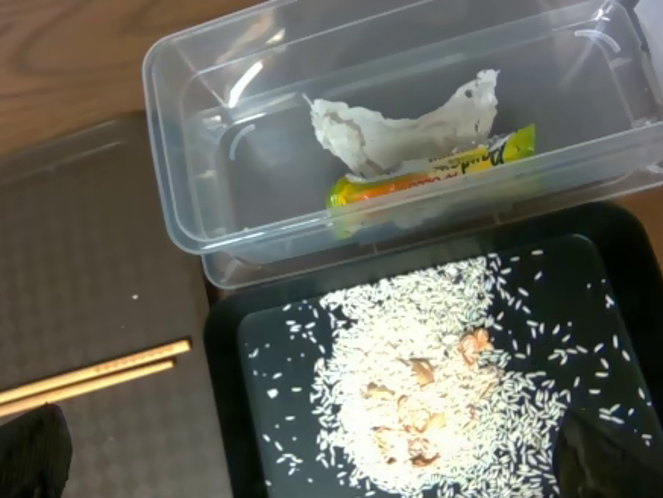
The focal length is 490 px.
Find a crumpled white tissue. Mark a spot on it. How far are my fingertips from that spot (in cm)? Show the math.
Where the fingertips would meet: pixel (303, 452), depth ≈ 9.5 cm
Crumpled white tissue: pixel (401, 125), depth ≈ 33.1 cm
Ahead = object depth - fingertip depth = 33.1 - 9.5 = 23.6 cm
Right of the fingertips ≈ 6.5 cm
Down from the fingertips ≈ -13.3 cm
Total distance = √(ahead² + right² + down²) = √(23.6² + 6.5² + (-13.3)²) = 27.9 cm
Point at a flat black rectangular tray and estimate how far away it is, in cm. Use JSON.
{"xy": [651, 457], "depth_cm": 7.2}
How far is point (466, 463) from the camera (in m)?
0.310
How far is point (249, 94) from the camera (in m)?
0.356
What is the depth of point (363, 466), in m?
0.320
